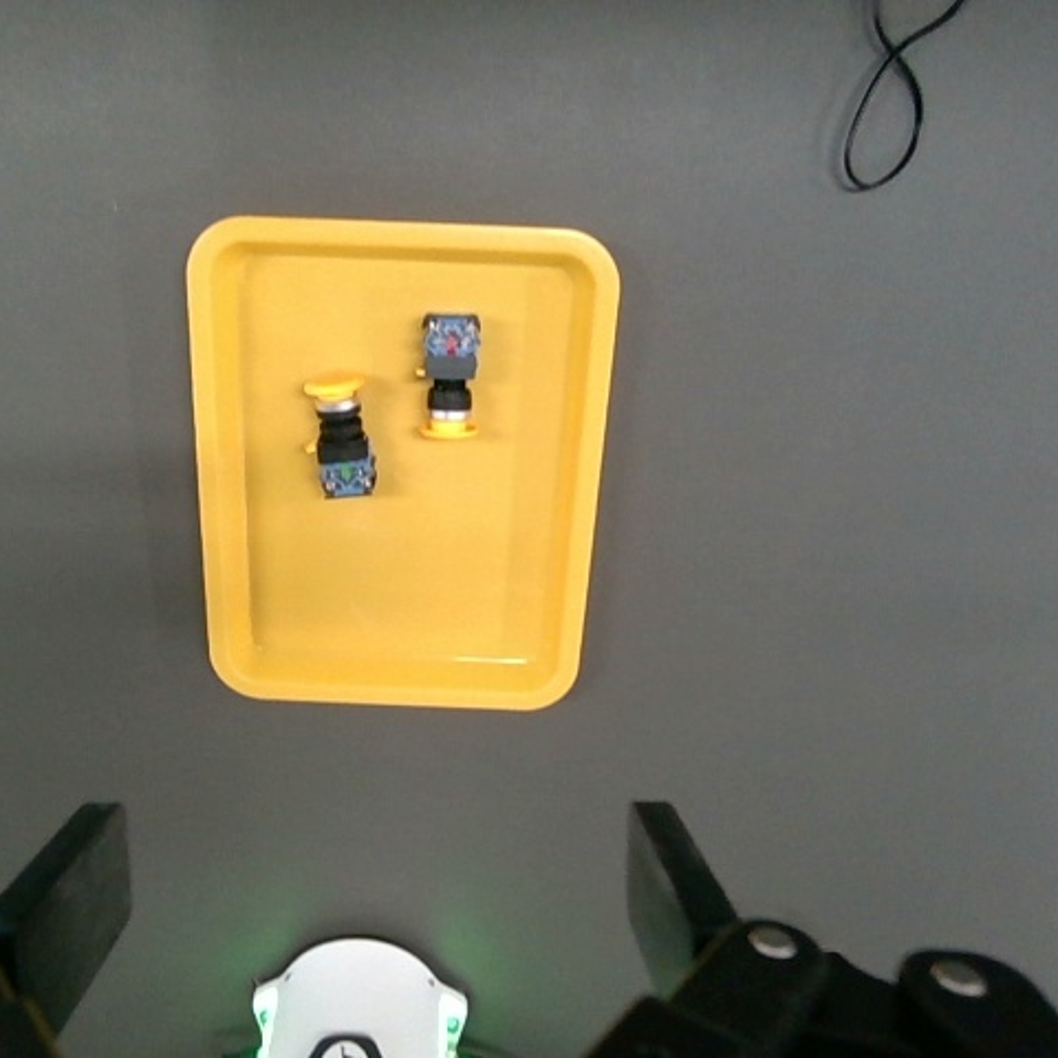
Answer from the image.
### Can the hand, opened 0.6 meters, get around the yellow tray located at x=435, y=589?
Yes

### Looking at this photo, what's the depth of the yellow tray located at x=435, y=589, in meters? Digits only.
0.621

